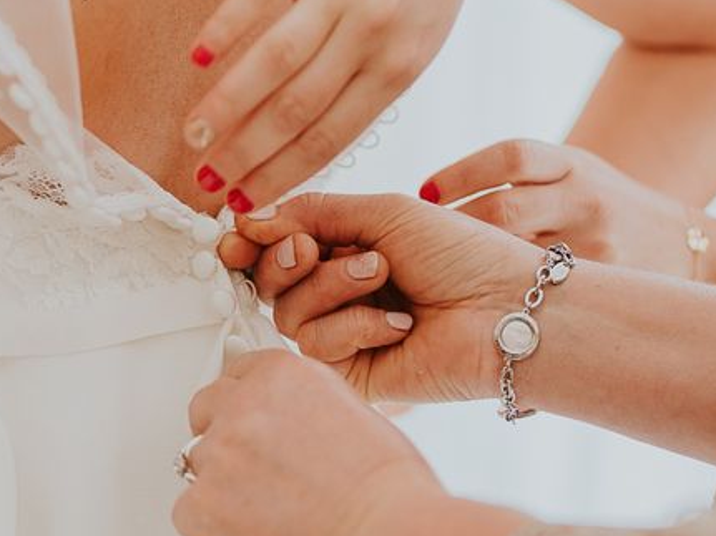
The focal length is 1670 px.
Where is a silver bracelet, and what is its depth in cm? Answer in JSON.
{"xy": [527, 327], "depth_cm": 57.8}
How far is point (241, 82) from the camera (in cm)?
46.7
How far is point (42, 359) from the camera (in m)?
0.536
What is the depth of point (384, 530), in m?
0.440
